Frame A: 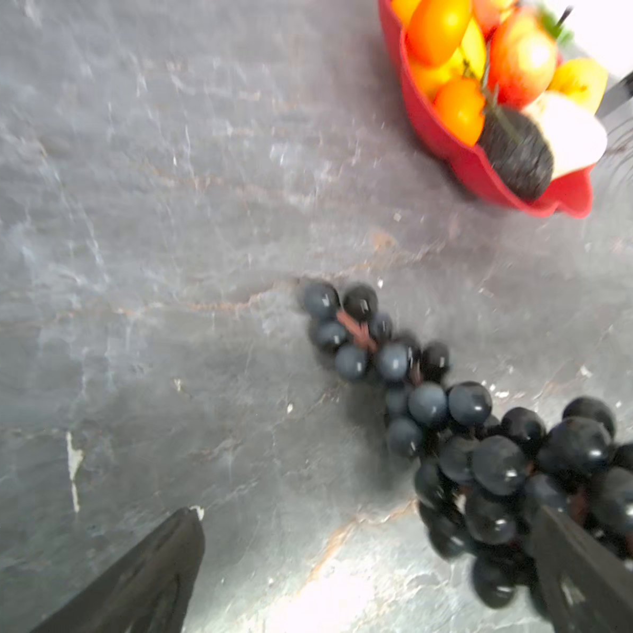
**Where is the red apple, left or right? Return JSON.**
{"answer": "right"}

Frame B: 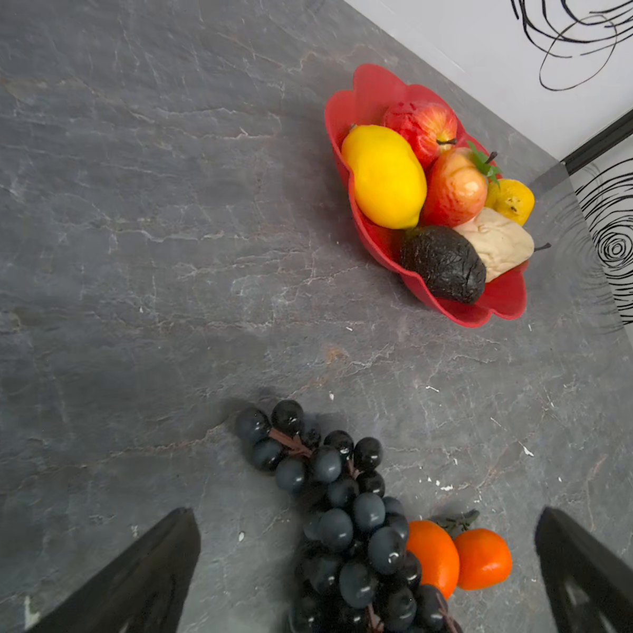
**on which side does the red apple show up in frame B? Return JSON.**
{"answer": "right"}

